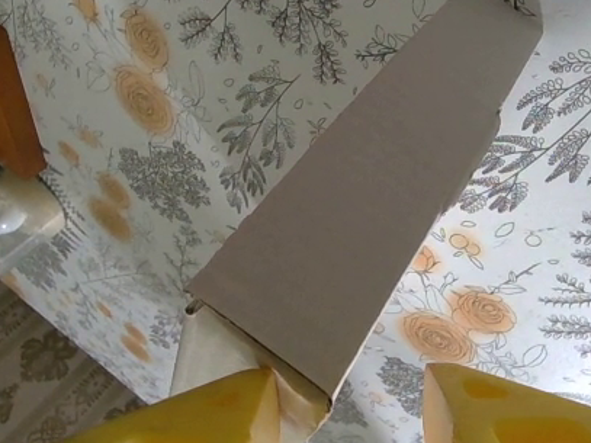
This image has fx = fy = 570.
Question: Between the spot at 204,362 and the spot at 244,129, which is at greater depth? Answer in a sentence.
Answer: In this photo, of the spot at 204,362 and the spot at 244,129, the more distant one is the spot at 244,129.

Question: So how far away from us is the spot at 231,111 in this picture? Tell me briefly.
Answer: The spot at 231,111 is at a depth of 26.4 cm.

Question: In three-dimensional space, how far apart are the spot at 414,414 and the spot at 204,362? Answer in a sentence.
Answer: The Euclidean distance from the spot at 414,414 to the spot at 204,362 measures 28.3 cm.

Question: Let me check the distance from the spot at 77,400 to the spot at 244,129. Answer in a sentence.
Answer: The Euclidean distance from the spot at 77,400 to the spot at 244,129 measures 62.0 cm.

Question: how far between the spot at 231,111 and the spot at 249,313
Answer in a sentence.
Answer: Measured in 3D, the distance from the spot at 231,111 to the spot at 249,313 is 18.5 cm.

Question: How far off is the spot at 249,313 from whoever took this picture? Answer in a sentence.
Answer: The image puts the spot at 249,313 at a depth of 9.3 cm.

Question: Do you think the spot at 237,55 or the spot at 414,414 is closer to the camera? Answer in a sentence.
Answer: Of the two, the spot at 237,55 and the spot at 414,414, the one nearest the camera is the spot at 237,55.

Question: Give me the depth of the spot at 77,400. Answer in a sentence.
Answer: The distance from the camera to the spot at 77,400 is 76.6 cm.

